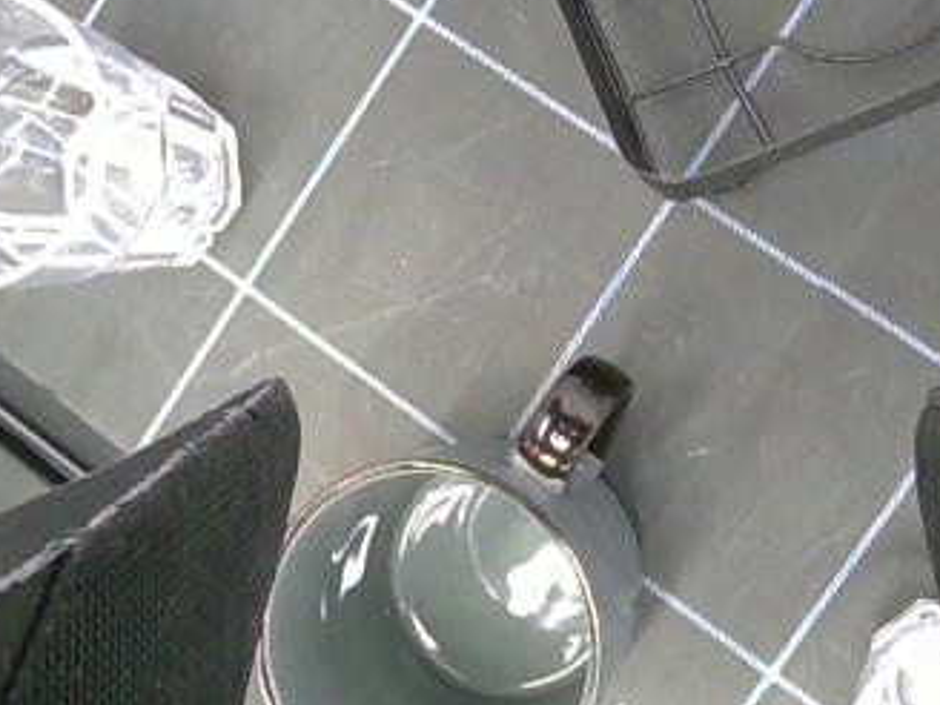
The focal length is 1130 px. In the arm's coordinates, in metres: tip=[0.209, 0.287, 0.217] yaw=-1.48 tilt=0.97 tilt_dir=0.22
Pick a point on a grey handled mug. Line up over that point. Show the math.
Grey handled mug: pixel (442, 643)
Going straight down, the gripper lands at: (734, 385)
Gap right in the image ≈ -0.093 m
Gap up in the image ≈ -0.083 m
Image right, in the arm's axes = (cos(yaw), sin(yaw)) = (cos(-1.48), sin(-1.48)) = (0.091, -0.996)
Image up, in the arm's axes = (-sin(yaw), cos(yaw)) = (0.996, 0.091)
Move = gap right × image right + gap up × image up = -0.093 × (0.091, -0.996) + (-0.083) × (0.996, 0.091) = (-0.091, 0.085) m
Goal = tip + move = (0.209, 0.287) + (-0.091, 0.085) = (0.118, 0.372) m
Length of the move = √((-0.091)² + 0.085²) = 0.125 m
Already lined up (within 0.02 m)? 0.125 ≥ 0.02, so no
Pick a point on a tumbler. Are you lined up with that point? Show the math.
Tumbler: pixel (32, 133)
Going straight down, the gripper lands at: (734, 385)
Gap right in the image ≈ -0.230 m
Gap up in the image ≈ 0.081 m
Image right, in the arm's axes = (cos(yaw), sin(yaw)) = (cos(-1.48), sin(-1.48)) = (0.091, -0.996)
Image up, in the arm's axes = (-sin(yaw), cos(yaw)) = (0.996, 0.091)
Move = gap right × image right + gap up × image up = -0.230 × (0.091, -0.996) + 0.081 × (0.996, 0.091) = (0.060, 0.236) m
Goal = tip + move = (0.209, 0.287) + (0.060, 0.236) = (0.269, 0.523) m
Length of the move = √(0.060² + 0.236²) = 0.244 m
Lined up (within 0.02 m)? 0.244 ≥ 0.02, so no
